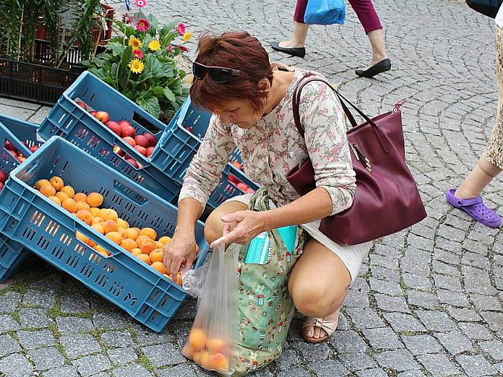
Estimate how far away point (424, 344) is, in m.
3.606
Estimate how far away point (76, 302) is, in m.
3.445
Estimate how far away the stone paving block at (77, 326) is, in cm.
330.7
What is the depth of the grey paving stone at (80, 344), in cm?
318.6
